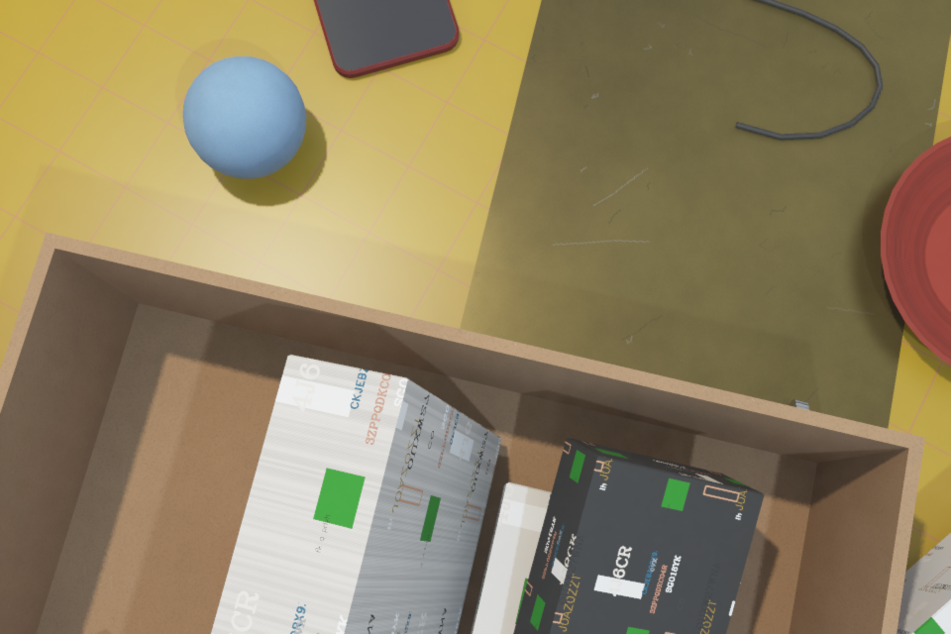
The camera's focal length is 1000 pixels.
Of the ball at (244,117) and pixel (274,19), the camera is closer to the ball at (244,117).
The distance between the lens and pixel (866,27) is 60.6 centimeters.
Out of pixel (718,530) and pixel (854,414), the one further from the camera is pixel (854,414).
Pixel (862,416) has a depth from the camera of 55.9 centimeters.
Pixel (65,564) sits 53.7 centimeters from the camera.
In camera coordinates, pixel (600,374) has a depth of 44.2 centimeters.
